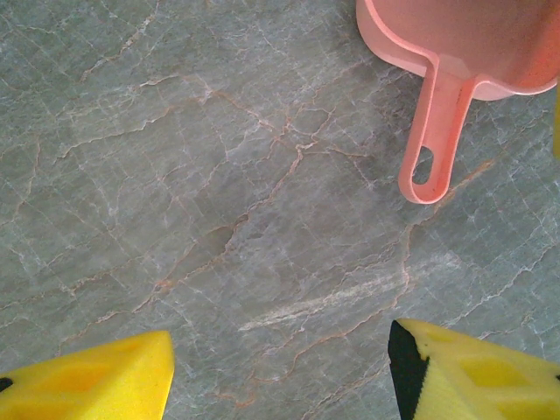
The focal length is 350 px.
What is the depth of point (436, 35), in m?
0.220
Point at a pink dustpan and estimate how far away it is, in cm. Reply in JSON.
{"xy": [486, 50], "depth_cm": 22.4}
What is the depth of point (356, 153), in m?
0.226
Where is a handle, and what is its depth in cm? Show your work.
Pixel: (446, 95)
Opposite edges: (411, 129), (458, 141)
Size in pixels = √((458 − 411)² + (141 − 129)²) = 49 px
Real size ≈ 2.6 cm
Depth = focal length × real size ÷ size in pixels = 350 × 2.6 ÷ 49 = 18.6 cm
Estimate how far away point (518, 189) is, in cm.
24.2
